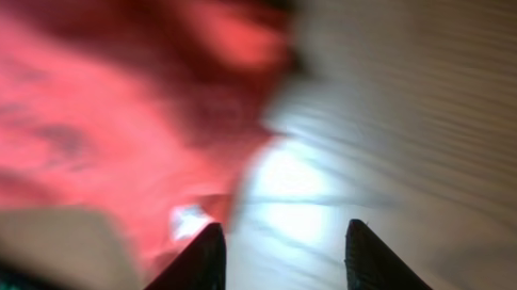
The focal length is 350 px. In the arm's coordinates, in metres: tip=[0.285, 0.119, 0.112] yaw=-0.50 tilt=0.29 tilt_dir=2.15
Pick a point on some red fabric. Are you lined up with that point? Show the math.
Red fabric: pixel (117, 55)
Spot straight below the gripper: (337, 122)
Gap right in the picture ≈ -0.118 m
Gap up in the picture ≈ 0.040 m
Picture right, in the arm's axes = (cos(yaw), sin(yaw)) = (cos(-0.50), sin(-0.50)) = (0.878, -0.479)
Picture up, in the arm's axes = (-sin(yaw), cos(yaw)) = (0.479, 0.878)
Move = gap right * picture right + gap up * picture up = -0.118 * (0.878, -0.479) + 0.040 * (0.479, 0.878) = (-0.084, 0.092) m
Goal = tip + move = (0.285, 0.119) + (-0.084, 0.092) = (0.201, 0.211) m
Length of the move = sqrt((-0.084)^2 + 0.092^2) = 0.125 m
Lined up (within 0.02 m)? 0.125 >= 0.02, so no
